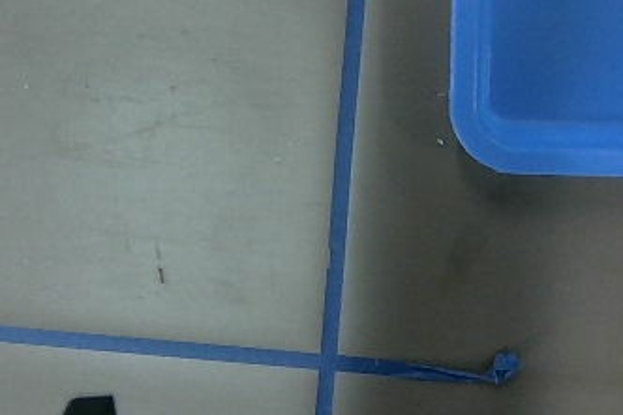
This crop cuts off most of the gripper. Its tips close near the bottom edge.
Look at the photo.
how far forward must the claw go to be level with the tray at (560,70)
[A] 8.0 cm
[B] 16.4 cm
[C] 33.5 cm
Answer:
C
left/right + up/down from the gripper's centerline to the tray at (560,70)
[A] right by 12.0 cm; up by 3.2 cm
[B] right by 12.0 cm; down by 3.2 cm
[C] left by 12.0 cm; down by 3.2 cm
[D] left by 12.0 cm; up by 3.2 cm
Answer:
A
